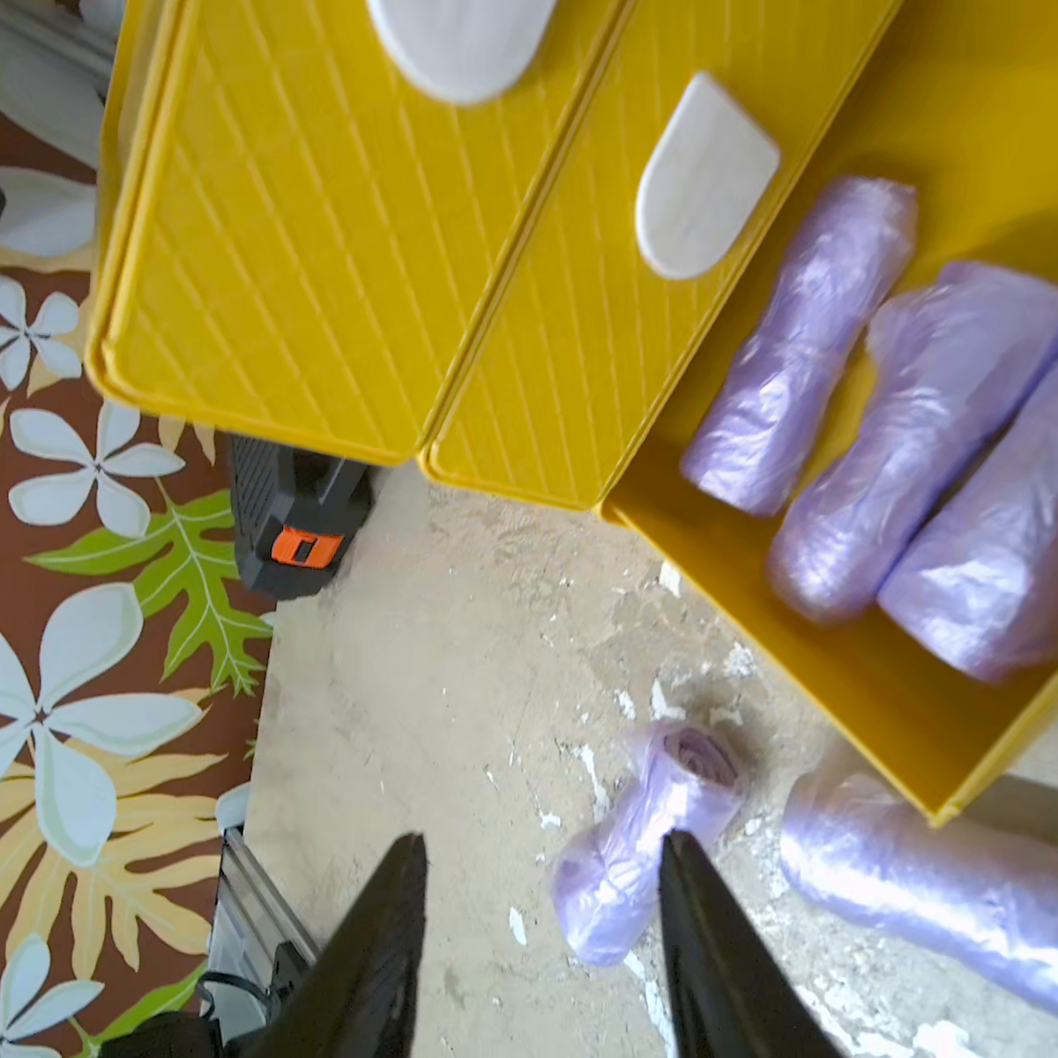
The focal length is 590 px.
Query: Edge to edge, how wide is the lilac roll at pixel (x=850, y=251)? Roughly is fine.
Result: approximately 3 cm
